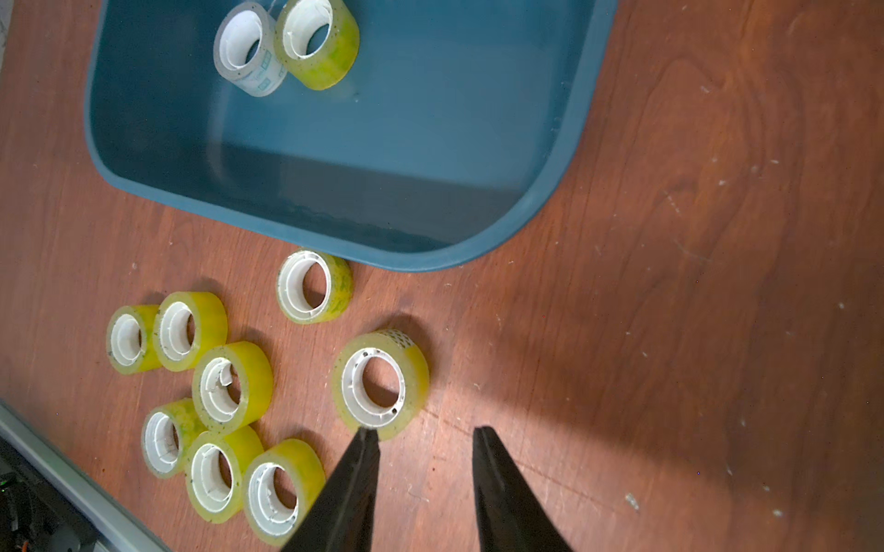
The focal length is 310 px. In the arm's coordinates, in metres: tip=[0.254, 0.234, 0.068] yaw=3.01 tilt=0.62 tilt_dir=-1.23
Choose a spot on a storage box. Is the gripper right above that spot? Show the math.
Storage box: at (407, 143)
Going straight down, the gripper lands at: (472, 394)
Error right in the image ≈ -0.033 m
Error up in the image ≈ 0.121 m
Image right, in the arm's axes = (cos(yaw), sin(yaw)) = (cos(3.01), sin(3.01)) = (-0.991, 0.131)
Image up, in the arm's axes = (-sin(yaw), cos(yaw)) = (-0.131, -0.991)
Move = error right × image right + error up × image up = -0.033 × (-0.991, 0.131) + 0.121 × (-0.131, -0.991) = (0.017, -0.124) m
Target = tip + move = (0.254, 0.234) + (0.017, -0.124) = (0.271, 0.110) m
Distance to move = √(0.017² + (-0.124)²) = 0.125 m
Lined up (within 0.02 m)? 0.125 ≥ 0.02, so no
